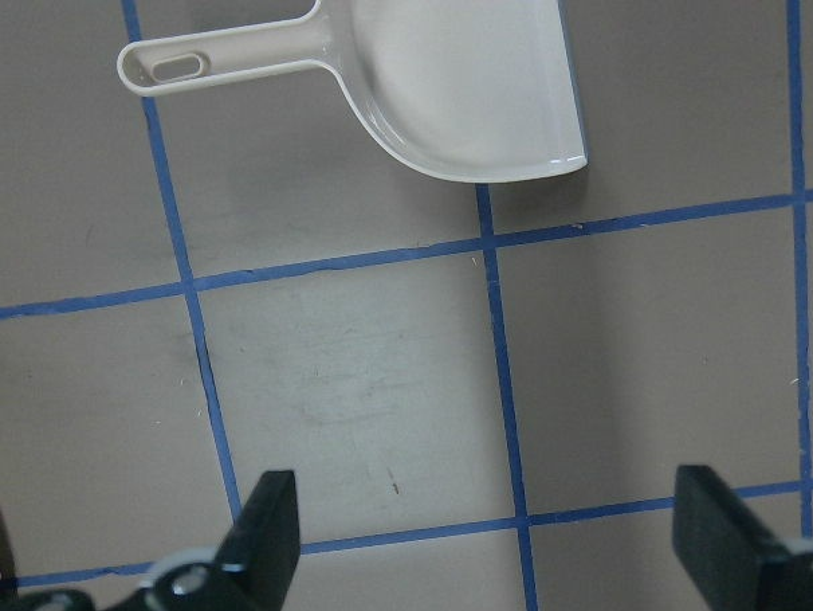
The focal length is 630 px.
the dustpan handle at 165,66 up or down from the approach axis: up
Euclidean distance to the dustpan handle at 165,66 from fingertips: 0.35 m
